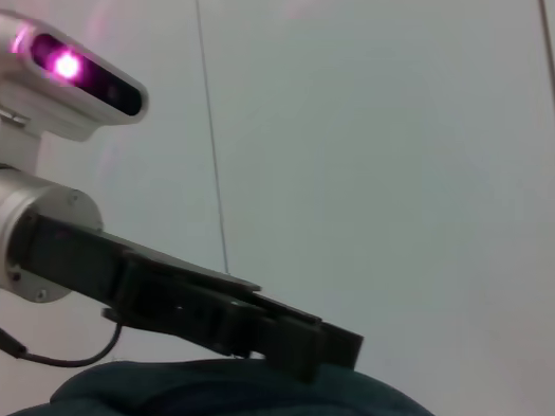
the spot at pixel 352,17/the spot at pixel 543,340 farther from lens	The spot at pixel 352,17.
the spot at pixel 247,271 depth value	70cm.
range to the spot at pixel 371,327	59cm.
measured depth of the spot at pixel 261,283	69cm.
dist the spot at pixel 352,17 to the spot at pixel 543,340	33cm.
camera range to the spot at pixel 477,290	52cm.
